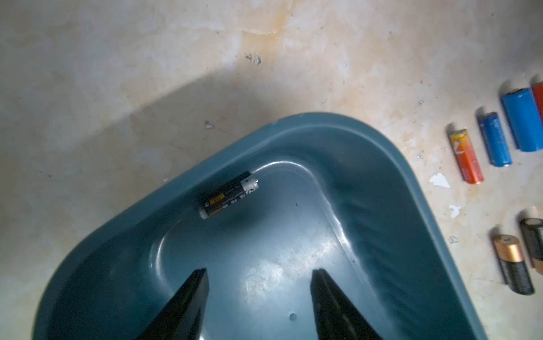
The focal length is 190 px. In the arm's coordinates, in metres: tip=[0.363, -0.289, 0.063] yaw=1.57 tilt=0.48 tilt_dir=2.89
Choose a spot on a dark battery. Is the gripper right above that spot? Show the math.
Dark battery: pixel (489, 122)
Going straight down, the gripper lands at: (257, 244)
Gap right in the image ≈ 0.193 m
Gap up in the image ≈ 0.087 m
Image right, in the arm's axes = (cos(yaw), sin(yaw)) = (cos(1.57), sin(1.57)) = (0.001, 1.000)
Image up, in the arm's axes = (-sin(yaw), cos(yaw)) = (-1.000, 0.001)
Move = gap right × image right + gap up × image up = 0.193 × (0.001, 1.000) + 0.087 × (-1.000, 0.001) = (-0.087, 0.193) m
Target = tip + move = (0.363, -0.289) + (-0.087, 0.193) = (0.276, -0.096) m
Distance to move = √((-0.087)² + 0.193²) = 0.212 m
Lined up (within 0.02 m)? 0.212 ≥ 0.02, so no
